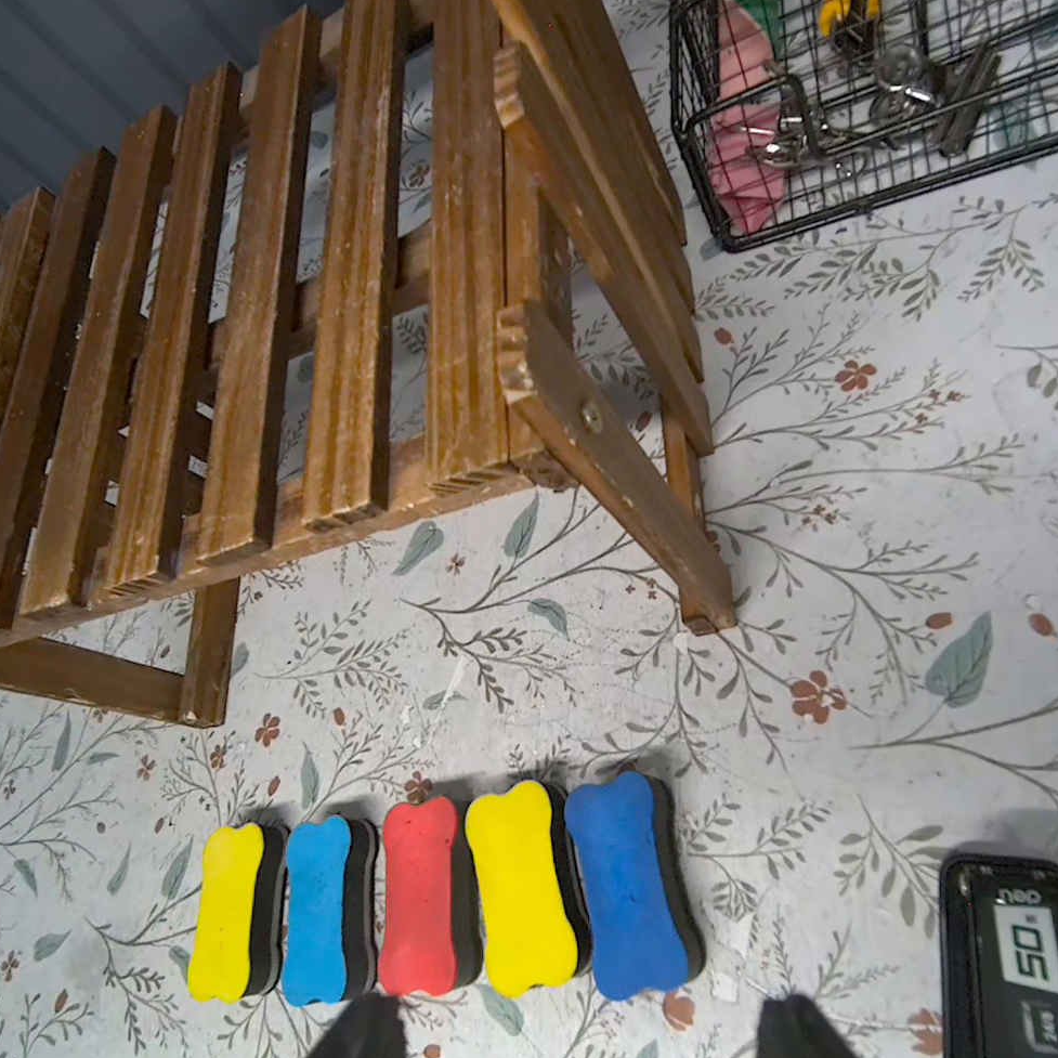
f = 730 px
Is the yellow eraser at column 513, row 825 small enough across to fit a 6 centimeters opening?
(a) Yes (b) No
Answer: a
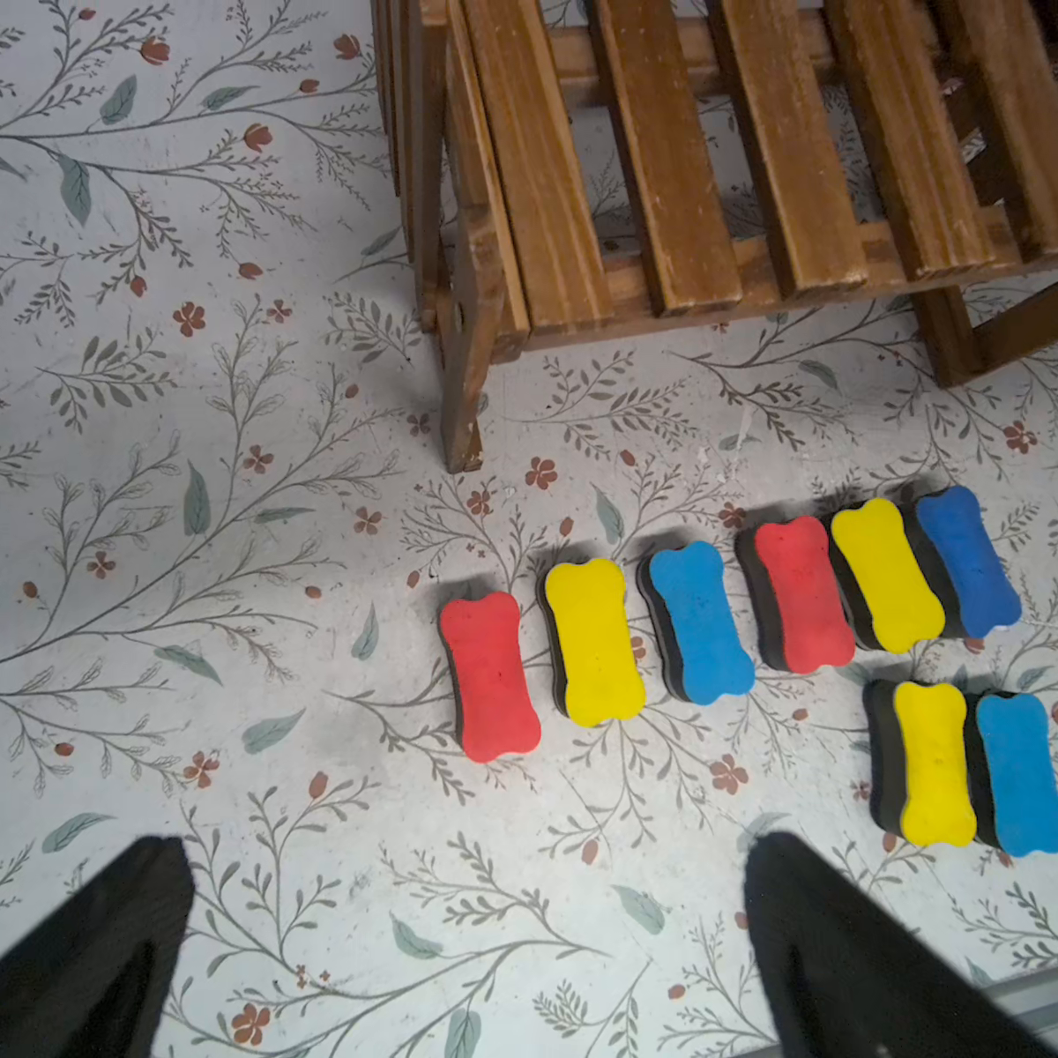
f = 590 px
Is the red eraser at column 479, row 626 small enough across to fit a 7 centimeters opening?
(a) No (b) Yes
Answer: b
